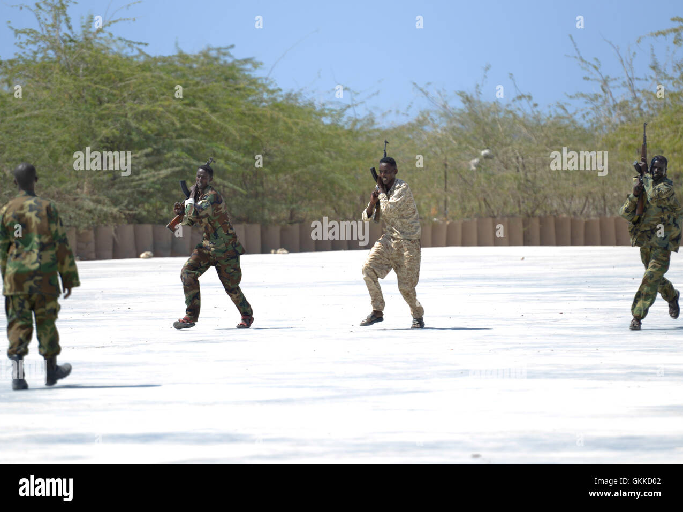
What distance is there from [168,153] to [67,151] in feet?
11.7

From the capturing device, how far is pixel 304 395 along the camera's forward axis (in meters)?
7.91

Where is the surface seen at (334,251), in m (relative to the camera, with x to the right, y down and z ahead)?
(-0.27, -0.16, 42.34)

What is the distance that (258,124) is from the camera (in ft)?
155

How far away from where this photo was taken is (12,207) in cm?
808

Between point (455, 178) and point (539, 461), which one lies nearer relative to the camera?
point (539, 461)

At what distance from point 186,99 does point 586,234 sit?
665 inches

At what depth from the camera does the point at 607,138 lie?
41420mm

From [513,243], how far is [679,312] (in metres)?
33.9

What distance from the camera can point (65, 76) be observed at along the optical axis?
4083 centimetres

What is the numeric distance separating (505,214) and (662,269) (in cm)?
4007

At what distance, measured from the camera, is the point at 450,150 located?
53.6 metres

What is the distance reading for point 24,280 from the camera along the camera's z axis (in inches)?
314

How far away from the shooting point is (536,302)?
16129 mm

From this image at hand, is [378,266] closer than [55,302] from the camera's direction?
No

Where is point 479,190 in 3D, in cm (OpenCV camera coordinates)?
(644, -305, 5213)

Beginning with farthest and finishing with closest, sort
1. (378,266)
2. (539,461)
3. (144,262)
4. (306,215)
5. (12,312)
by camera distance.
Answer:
(306,215) → (144,262) → (378,266) → (12,312) → (539,461)

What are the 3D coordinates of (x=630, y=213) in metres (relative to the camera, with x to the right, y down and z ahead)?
(3.04, -0.45, 11.74)

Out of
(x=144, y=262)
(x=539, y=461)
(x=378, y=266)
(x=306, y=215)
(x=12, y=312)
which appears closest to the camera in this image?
(x=539, y=461)

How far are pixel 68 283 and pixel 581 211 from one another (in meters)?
46.3

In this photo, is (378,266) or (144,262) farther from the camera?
(144,262)

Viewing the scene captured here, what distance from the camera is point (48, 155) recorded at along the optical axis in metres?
38.7
